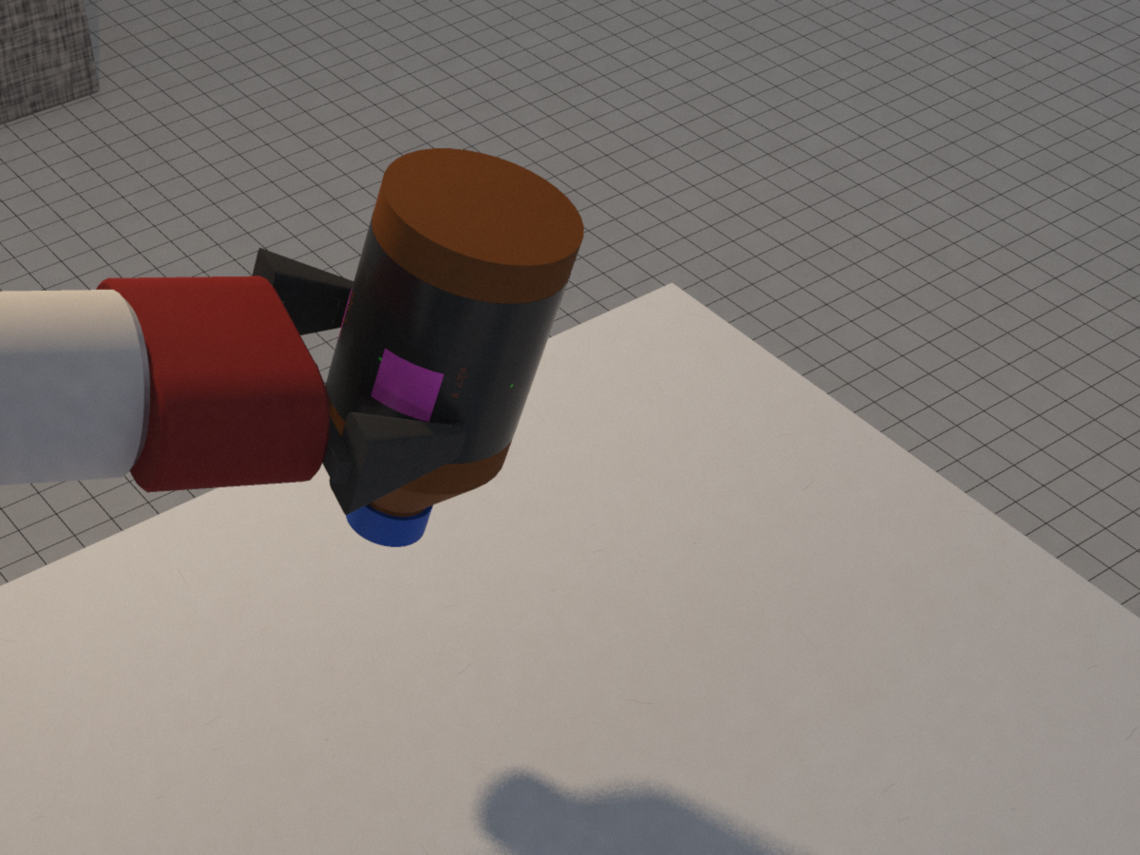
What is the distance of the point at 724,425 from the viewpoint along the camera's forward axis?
91.8 centimetres

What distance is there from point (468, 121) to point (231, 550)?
217.0cm

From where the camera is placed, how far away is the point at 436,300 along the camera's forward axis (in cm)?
64.4

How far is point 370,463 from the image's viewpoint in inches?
25.16

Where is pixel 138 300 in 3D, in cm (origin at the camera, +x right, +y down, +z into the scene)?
(-13.8, -4.1, 64.6)

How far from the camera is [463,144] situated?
114.72 inches

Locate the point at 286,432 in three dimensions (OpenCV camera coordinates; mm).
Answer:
(-89, 2, 634)

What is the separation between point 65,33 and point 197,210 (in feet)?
1.29

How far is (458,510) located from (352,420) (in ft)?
0.78

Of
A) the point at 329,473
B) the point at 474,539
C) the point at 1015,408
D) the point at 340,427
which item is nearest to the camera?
the point at 329,473

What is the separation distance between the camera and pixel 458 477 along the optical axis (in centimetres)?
69.0

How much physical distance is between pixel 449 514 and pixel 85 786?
0.20 metres

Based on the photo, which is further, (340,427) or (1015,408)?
(1015,408)

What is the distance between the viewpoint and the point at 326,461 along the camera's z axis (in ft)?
2.12

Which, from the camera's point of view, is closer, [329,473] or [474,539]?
[329,473]

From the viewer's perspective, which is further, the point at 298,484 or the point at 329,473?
the point at 298,484

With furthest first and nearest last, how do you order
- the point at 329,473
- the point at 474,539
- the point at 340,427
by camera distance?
the point at 474,539 → the point at 340,427 → the point at 329,473

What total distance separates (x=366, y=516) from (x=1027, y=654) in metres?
0.28

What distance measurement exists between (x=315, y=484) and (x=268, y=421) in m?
0.26

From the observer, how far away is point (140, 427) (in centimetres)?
62.1

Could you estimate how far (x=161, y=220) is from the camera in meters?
2.76

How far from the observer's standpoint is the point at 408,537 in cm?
72.9

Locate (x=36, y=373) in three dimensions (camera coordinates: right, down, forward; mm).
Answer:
(-159, -16, 601)
